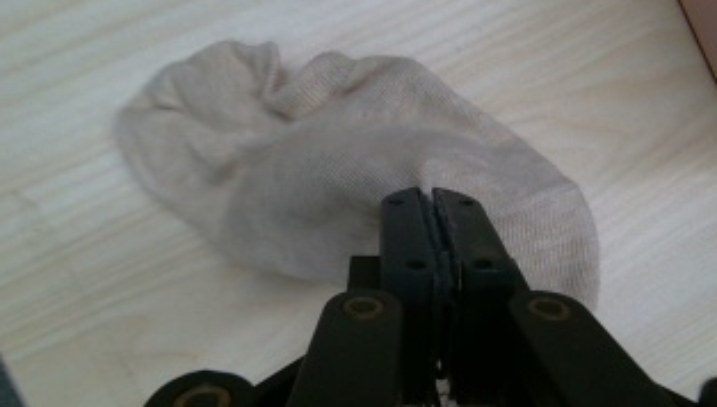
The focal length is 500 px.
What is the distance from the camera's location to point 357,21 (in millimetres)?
188

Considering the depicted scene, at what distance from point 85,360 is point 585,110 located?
208 millimetres

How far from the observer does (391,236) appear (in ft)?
0.30

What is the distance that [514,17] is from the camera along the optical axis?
0.19m

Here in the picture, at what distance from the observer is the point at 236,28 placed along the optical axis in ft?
0.61

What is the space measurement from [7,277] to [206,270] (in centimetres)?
6.8

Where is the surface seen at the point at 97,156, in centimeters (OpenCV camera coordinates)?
(-9.3, -1.7, 18.2)

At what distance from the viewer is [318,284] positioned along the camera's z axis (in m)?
0.18

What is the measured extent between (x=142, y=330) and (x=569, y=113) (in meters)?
0.18

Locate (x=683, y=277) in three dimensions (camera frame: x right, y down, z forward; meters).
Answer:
(0.131, 0.030, 0.192)

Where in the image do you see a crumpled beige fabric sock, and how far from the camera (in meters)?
[357,177], 0.137 meters

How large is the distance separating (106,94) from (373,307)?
0.15m

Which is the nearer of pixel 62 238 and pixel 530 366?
pixel 530 366

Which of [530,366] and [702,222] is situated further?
[702,222]

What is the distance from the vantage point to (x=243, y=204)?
174mm

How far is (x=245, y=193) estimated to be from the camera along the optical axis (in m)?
0.17

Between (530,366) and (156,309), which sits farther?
(156,309)

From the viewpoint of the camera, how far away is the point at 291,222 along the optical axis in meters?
0.17
